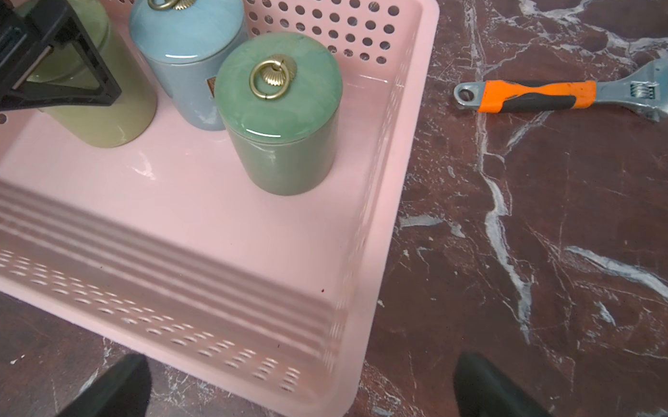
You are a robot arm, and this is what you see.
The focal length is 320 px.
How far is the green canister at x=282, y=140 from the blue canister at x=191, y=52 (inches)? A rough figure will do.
approx. 3 in

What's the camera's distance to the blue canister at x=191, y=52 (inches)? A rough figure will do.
approx. 8 in

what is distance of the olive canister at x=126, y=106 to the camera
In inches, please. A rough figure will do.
approx. 9 in

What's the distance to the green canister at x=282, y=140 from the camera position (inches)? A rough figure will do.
approx. 7 in

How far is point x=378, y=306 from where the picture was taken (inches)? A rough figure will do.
approx. 10 in

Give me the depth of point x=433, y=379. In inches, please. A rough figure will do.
approx. 9 in

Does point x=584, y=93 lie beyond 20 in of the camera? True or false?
false

